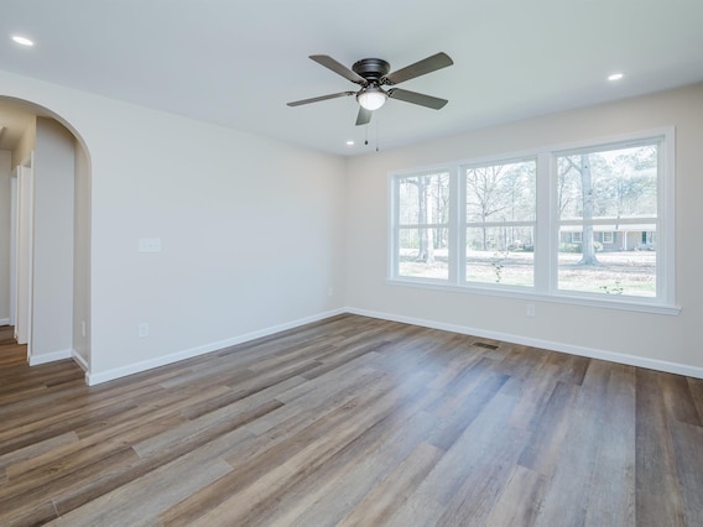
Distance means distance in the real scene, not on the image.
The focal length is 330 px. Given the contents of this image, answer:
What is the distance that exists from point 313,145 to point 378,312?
9.15 ft

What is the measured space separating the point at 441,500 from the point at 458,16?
2.76 m

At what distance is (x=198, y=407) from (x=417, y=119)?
11.9 ft

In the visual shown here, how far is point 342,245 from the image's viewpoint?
578 cm

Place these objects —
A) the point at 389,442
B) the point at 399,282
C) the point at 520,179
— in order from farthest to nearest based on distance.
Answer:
the point at 399,282 > the point at 520,179 > the point at 389,442

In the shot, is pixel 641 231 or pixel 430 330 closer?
pixel 641 231

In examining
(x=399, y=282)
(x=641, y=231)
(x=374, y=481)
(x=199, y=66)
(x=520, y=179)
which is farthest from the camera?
(x=399, y=282)

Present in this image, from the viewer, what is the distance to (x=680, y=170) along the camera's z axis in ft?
9.75

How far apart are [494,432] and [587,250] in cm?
248

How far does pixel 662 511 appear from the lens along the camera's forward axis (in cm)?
154

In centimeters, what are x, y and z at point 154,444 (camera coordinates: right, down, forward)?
(-128, 118, 222)

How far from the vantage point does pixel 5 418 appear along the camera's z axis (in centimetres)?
257

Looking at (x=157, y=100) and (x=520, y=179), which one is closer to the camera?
(x=157, y=100)

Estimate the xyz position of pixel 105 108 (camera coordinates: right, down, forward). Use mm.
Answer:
(-2279, -1448, 3196)

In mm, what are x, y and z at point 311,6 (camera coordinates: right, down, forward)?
(-232, -1512, 1962)

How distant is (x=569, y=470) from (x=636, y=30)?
9.35ft

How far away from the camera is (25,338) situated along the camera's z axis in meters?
4.34

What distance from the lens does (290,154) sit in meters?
4.82

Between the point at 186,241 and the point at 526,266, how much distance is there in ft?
13.2

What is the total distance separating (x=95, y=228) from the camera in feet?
10.4

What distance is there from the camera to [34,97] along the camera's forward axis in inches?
112

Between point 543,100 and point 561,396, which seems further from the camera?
point 543,100

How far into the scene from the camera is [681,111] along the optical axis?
116 inches
